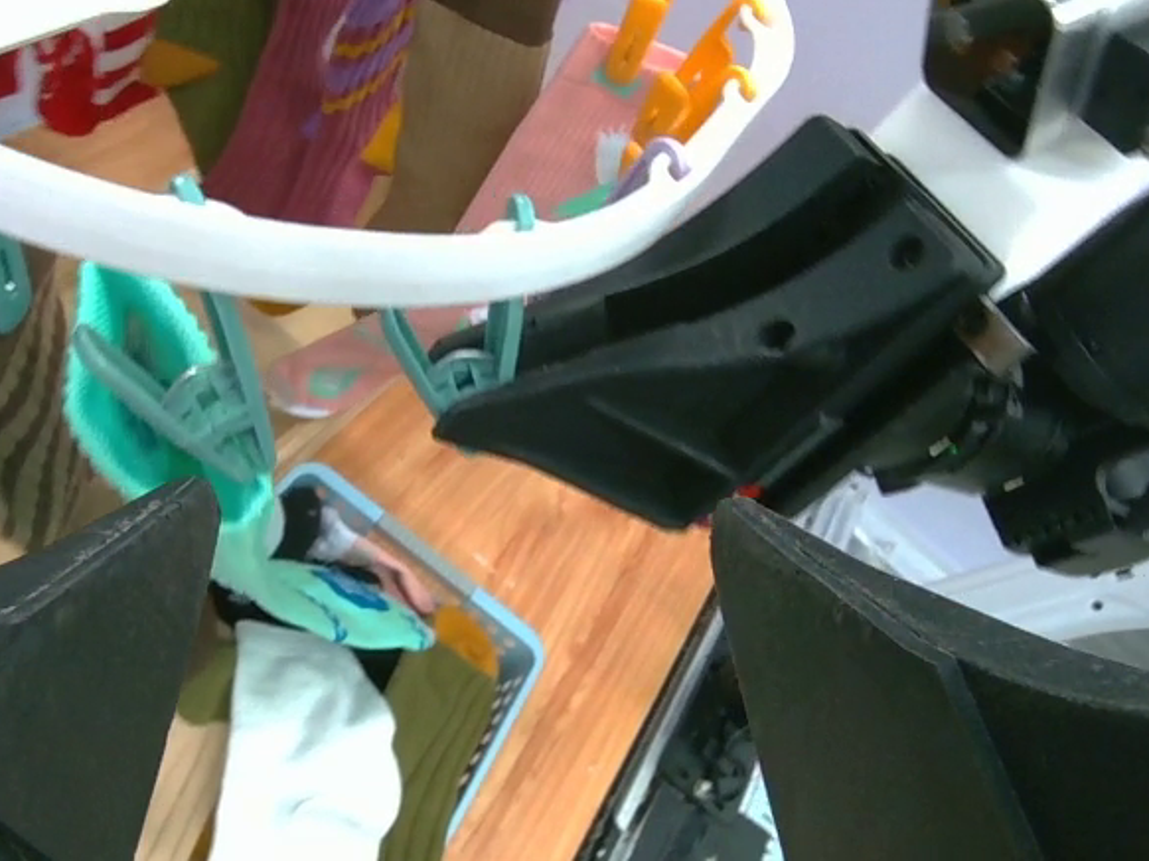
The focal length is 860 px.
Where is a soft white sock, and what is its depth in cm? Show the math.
Location: (310, 777)
Endpoints: (231, 740), (395, 759)
Apparent size = √((395 − 231)² + (759 − 740)²) = 165 px
True size ≈ 8.6 cm
Depth = focal length × true size ÷ apparent size = 860 × 8.6 ÷ 165 = 44.8 cm
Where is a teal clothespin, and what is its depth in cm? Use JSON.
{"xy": [468, 372], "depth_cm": 20.8}
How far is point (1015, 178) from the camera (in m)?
0.192
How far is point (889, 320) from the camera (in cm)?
19.0
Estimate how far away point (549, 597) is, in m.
0.689
